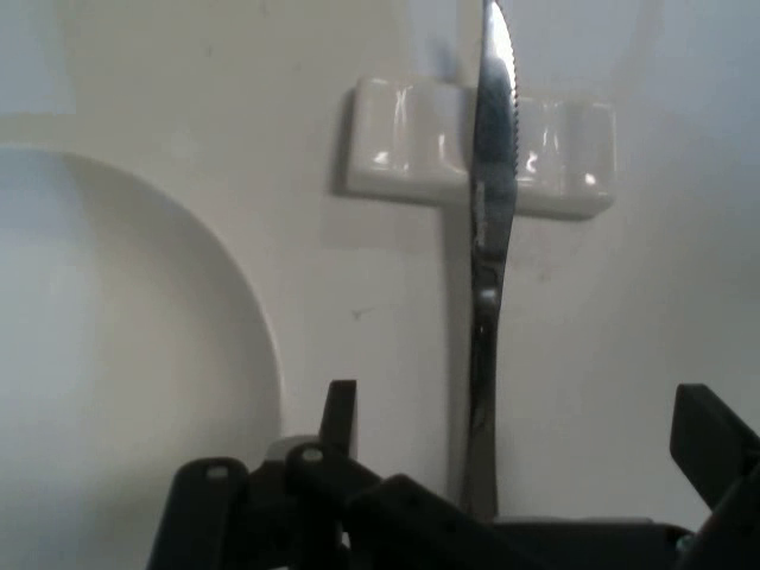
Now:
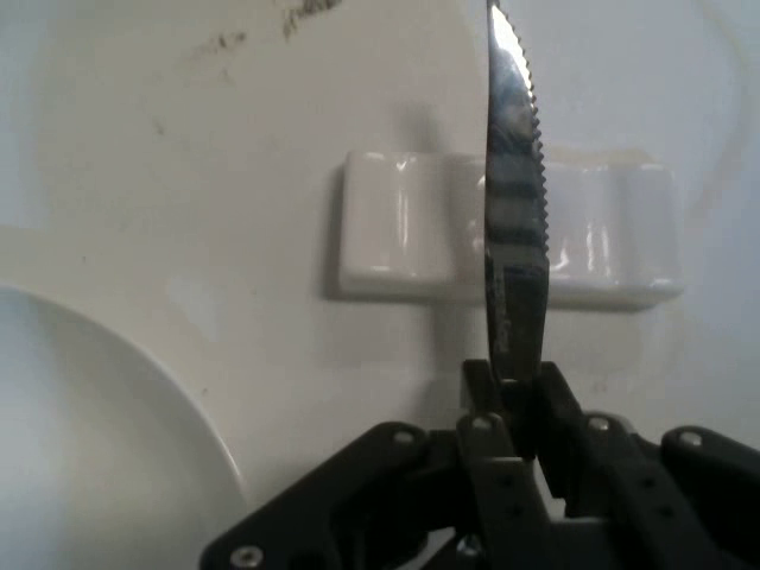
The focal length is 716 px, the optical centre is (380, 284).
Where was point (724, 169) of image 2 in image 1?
[660, 112]
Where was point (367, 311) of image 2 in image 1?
[368, 209]
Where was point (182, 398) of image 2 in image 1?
[227, 260]
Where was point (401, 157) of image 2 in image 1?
[402, 84]
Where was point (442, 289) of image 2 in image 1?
[429, 192]
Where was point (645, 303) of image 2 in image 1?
[585, 214]
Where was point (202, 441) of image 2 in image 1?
[241, 294]
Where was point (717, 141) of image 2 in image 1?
[656, 89]
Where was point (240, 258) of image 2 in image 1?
[268, 159]
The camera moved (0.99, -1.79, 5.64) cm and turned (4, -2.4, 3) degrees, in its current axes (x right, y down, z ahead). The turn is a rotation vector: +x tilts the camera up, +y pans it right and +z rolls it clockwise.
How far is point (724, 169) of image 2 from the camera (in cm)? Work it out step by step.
Match in image 1: (660, 112)
Lens distortion: small
Corrected for the turn = (660, 112) rotated by (-4, 2.4, -3) degrees = (682, 146)
Disparity in x = 682 - 724 = -42 px
Pixels from centre = 682 - 380 = 302 px
Depth = (focal length · move right - pixels from centre · move ahead) / disparity = (716 · 0.99 - 302 · 5.64) / (-42) = (708.84 - 1703.28) / (-42) = -994.44 / (-42) = 23.7 cm
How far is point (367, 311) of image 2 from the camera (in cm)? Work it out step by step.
Match in image 1: (368, 209)
Lens distortion: small
Corrected for the turn = (368, 209) rotated by (-4, 2.4, -3) degrees = (395, 259)
Disparity in y = 259 - 311 = -52 px
Pixels from centre = 259 - 284 = -25 px
Depth = (focal length · move down - pixels from centre · move ahead) / disparity = (716 · (-1.79) - (-25) · 5.64) / (-52) = (-1281.64 - (-141)) / (-52) = -1140.64 / (-52) = 21.9 cm
